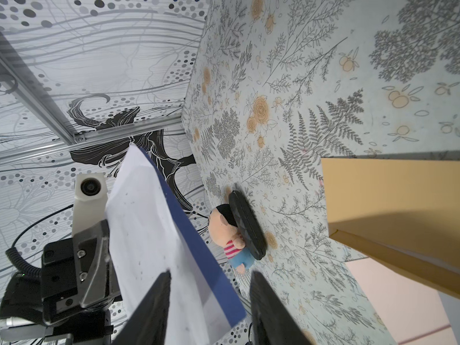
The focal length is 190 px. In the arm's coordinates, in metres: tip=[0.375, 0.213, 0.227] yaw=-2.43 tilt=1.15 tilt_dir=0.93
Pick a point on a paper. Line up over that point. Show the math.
Paper: pixel (153, 245)
Spot straight below the gripper: (211, 282)
Offset right in the image ≈ -0.038 m
Offset up in the image ≈ -0.009 m, ignoring height (the point only appears above the landing spot because of the viewpoint)
Image right, in the arm's axes = (cos(yaw), sin(yaw)) = (cos(-2.43), sin(-2.43)) = (-0.757, -0.653)
Image up, in the arm's axes = (-sin(yaw), cos(yaw)) = (0.653, -0.757)
Move = offset right · image right + offset up · image up = -0.038 · (-0.757, -0.653) + (-0.009) · (0.653, -0.757) = (0.023, 0.032) m
Goal = tip + move = (0.375, 0.213) + (0.023, 0.032) = (0.398, 0.245) m
Length of the move = √(0.023² + 0.032²) = 0.039 m
Lined up already (within 0.02 m)? 0.039 ≥ 0.02, so no
